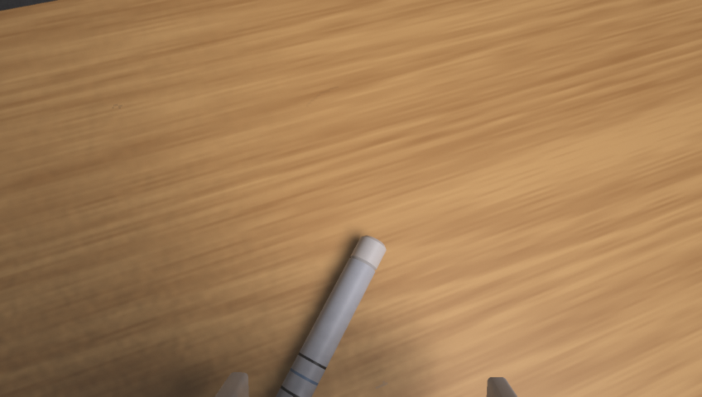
distance from the pen at (333,319) to the spot at (605,303) (cm)	10.4
farther target (the pen at (333,319), the spot at (378,199))	spot at (378,199)
lens-to-spot at (223,40) distance (cm)	18.3
the spot at (48,359) distance from the spot at (223,40) (cm)	12.5
the spot at (395,246) camera distance (cm)	17.0
the spot at (48,359) observed depth (cm)	14.4
straight-line distance the spot at (395,246) to the spot at (101,42) (cm)	13.3
